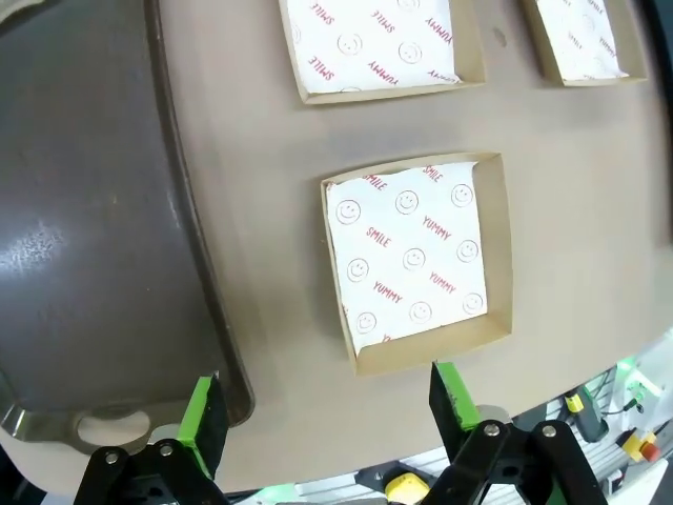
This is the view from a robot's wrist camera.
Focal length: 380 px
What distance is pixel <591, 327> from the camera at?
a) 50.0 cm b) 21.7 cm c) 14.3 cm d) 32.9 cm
d
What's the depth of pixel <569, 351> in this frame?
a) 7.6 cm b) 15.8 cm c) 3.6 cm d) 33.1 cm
d
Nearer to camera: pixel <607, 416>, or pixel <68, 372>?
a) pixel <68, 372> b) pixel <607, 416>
a
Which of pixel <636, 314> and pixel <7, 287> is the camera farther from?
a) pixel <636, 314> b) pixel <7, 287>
a
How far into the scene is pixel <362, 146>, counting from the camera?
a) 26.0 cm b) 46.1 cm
a
